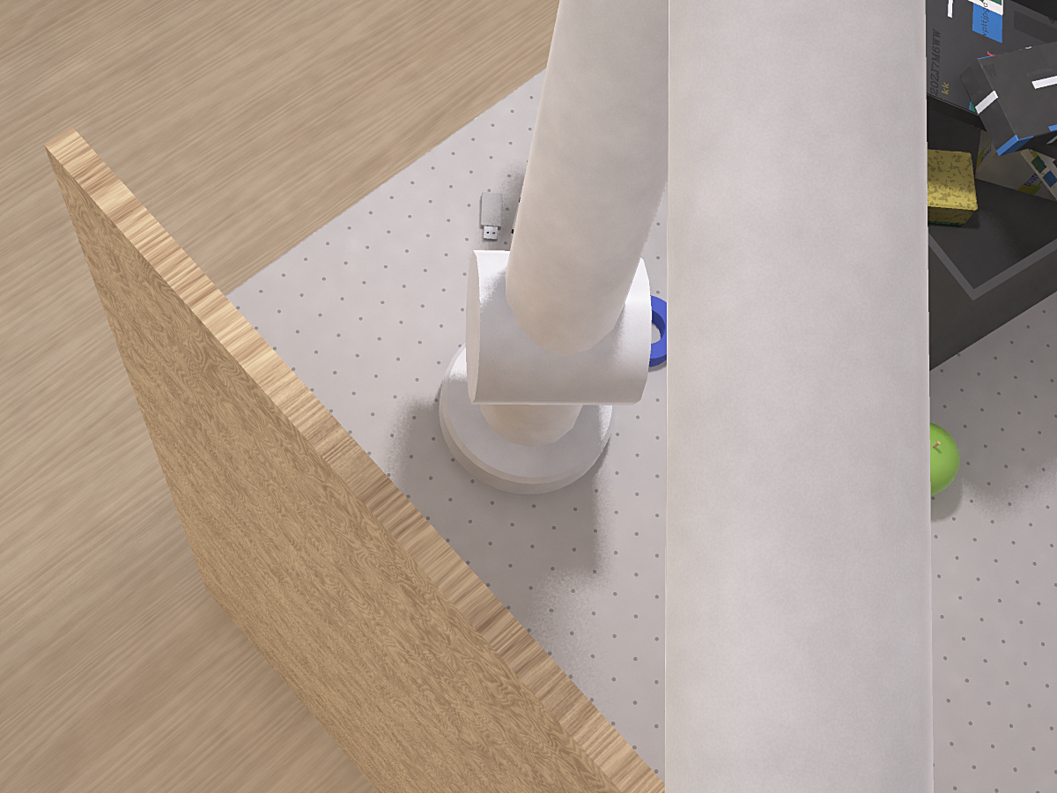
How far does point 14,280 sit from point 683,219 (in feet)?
5.581

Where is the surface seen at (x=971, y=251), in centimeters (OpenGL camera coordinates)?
(39.8, 13.0, -123.6)

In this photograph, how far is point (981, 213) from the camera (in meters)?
1.253

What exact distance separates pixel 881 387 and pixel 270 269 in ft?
2.667

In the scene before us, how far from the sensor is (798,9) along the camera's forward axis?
1.340 feet

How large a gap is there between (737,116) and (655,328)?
0.759 meters

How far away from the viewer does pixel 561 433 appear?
1071mm

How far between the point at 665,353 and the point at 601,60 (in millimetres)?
488

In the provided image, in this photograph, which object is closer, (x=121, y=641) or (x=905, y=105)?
(x=905, y=105)

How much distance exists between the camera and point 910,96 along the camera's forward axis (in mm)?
418

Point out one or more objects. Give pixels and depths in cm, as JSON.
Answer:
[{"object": "USB stick", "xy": [491, 215], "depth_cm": 118.1}]

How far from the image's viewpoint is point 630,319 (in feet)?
3.034

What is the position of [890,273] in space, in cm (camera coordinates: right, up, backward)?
(10.7, 3.6, -40.8)

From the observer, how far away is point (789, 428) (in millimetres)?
399

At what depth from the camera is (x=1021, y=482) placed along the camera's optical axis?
3.808 feet

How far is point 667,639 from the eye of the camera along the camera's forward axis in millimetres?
427

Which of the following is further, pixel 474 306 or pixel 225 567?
pixel 225 567

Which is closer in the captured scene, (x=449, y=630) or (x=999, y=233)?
(x=449, y=630)
